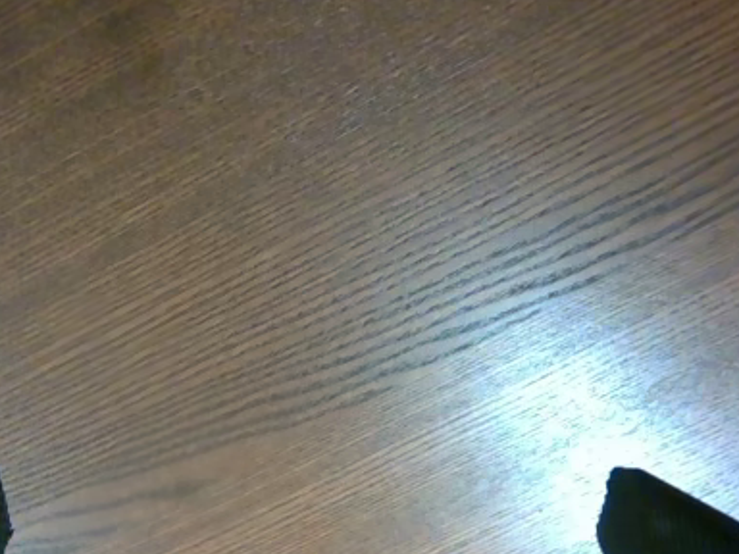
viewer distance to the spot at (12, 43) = 16.4 cm
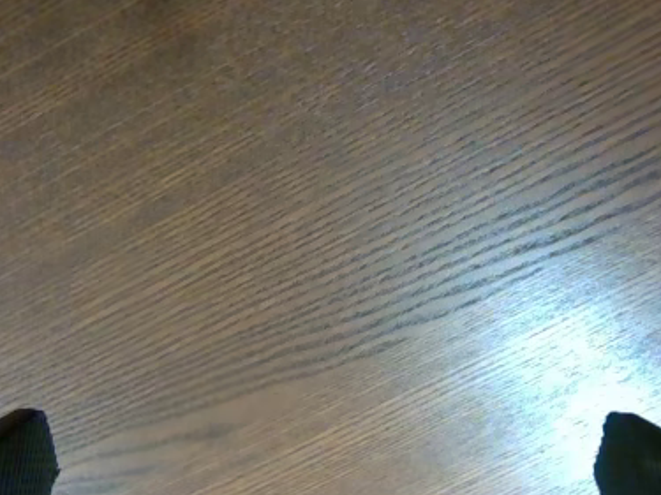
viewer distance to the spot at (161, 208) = 19.5 cm
